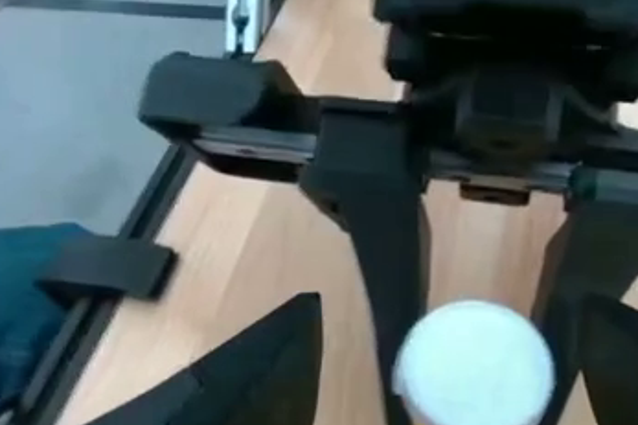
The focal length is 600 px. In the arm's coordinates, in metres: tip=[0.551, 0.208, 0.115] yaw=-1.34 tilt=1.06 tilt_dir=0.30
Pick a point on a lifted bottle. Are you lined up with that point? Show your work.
Lifted bottle: pixel (471, 403)
Spot straight below the gripper: (448, 314)
Offset right in the image ~ 0.002 m
Offset up in the image ~ -0.018 m
Image right, in the arm's axes = (cos(yaw), sin(yaw)) = (cos(-1.34), sin(-1.34)) = (0.229, -0.973)
Image up, in the arm's axes = (-sin(yaw), cos(yaw)) = (0.973, 0.229)
Move = offset right * image right + offset up * image up = 0.002 * (0.229, -0.973) + (-0.018) * (0.973, 0.229) = (-0.017, -0.006) m
Goal = tip + move = (0.551, 0.208) + (-0.017, -0.006) = (0.534, 0.202) m
Length of the move = sqrt((-0.017)**2 + (-0.006)**2) = 0.018 m
Lined up (within 0.02 m)? 0.018 < 0.02, so yes
